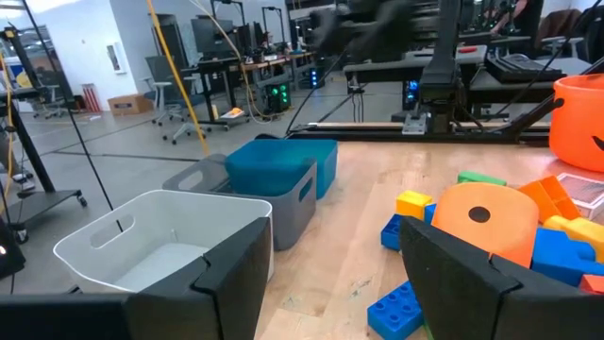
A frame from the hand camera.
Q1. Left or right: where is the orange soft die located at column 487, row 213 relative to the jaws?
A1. Right.

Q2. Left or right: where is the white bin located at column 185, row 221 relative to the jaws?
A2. Left.

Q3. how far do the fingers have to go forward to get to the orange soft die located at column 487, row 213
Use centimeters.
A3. 14.1 cm.

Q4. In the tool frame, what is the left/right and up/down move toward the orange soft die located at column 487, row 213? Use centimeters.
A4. Right 14.9 cm, down 6.9 cm.

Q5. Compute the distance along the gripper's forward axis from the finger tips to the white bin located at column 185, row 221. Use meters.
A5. 0.261 m.

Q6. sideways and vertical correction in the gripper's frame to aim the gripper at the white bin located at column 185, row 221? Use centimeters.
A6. Left 16.9 cm, down 14.3 cm.

